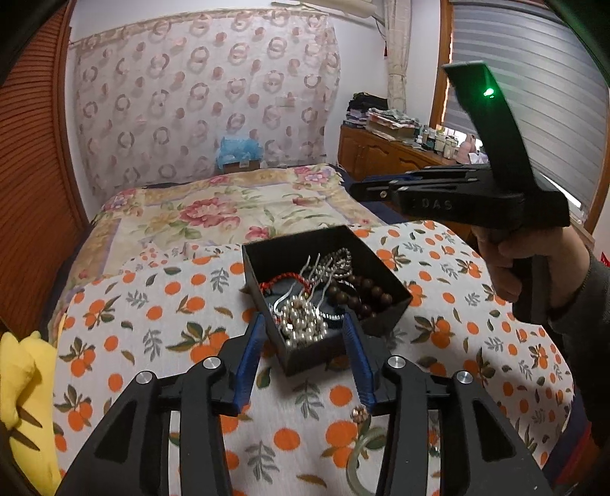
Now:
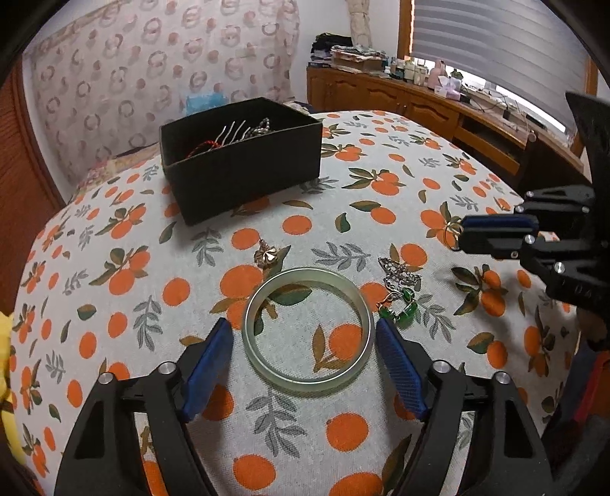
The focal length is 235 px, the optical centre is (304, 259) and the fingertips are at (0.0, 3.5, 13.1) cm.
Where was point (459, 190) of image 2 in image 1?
[491, 331]
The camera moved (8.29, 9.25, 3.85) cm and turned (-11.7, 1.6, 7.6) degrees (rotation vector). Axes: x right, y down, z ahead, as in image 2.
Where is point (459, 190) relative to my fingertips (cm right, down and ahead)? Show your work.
Match in image 1: (491, 331)
Lens distortion: too large to triangulate
Estimated depth ~ 21.7 cm
Right of the camera ~ 17.7 cm
Down from the camera ~ -7.8 cm
From the fingertips = (right, down, depth) - fingertips = (17.7, -7.8, 21.7) - (0.0, 3.5, 13.1) = (17.7, -11.3, 8.6) cm
Between the fingers? no
